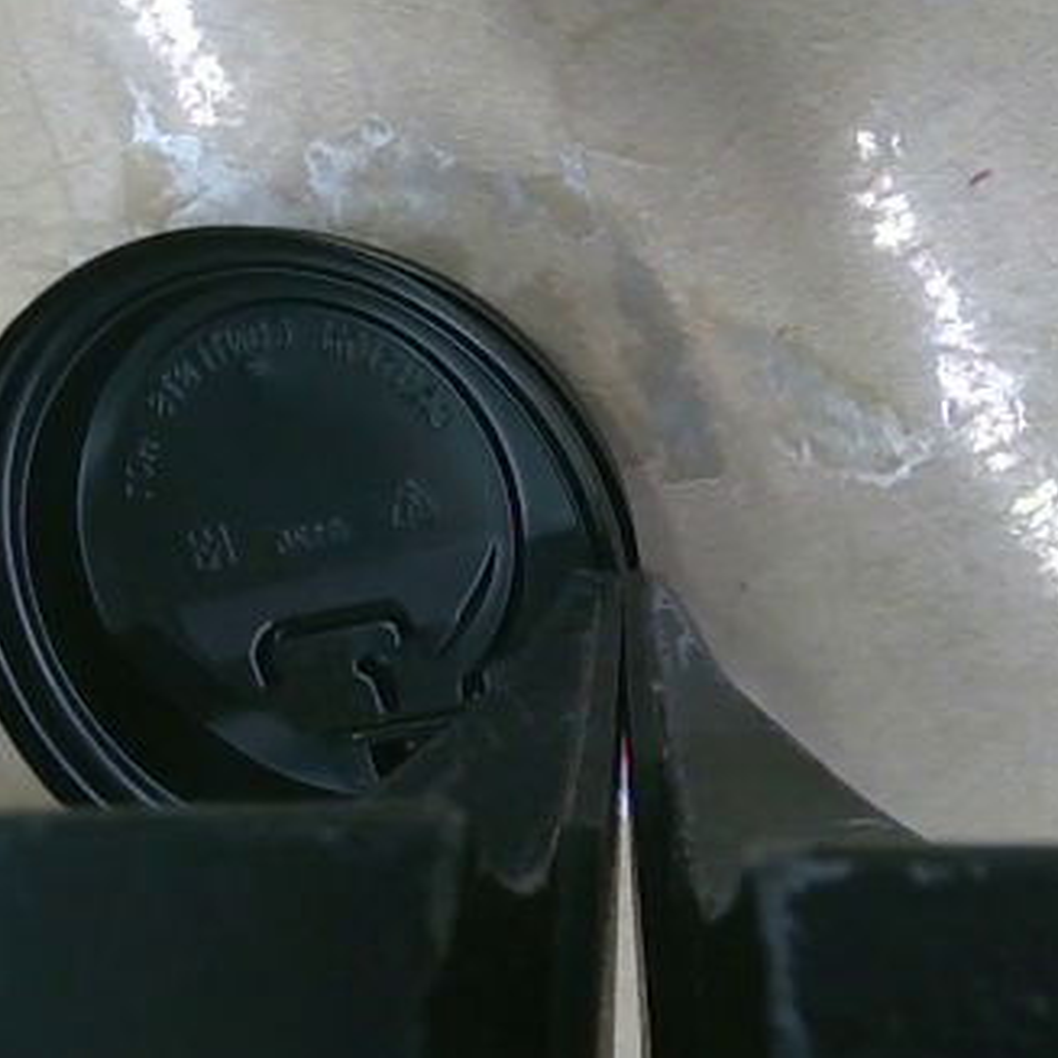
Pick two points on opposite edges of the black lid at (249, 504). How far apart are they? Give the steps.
Physical span ≈ 8.6 cm
Edges: (1, 716), (484, 304)
Span in pixels = sqrt((484 - 1)^2 + (716 - 304)^2) = 635 px
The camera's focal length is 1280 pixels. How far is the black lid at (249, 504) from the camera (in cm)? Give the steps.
Depth = focal length * physical span / span in pixels = 1280 * 8.6 / 635 = 17.3 cm
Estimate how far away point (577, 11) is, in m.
0.164
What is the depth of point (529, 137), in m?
0.168
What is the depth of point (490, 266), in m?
0.173
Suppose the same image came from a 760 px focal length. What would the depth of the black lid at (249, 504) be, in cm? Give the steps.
Depth = focal length * physical span / span in pixels = 760 * 8.6 / 635 = 10.3 cm
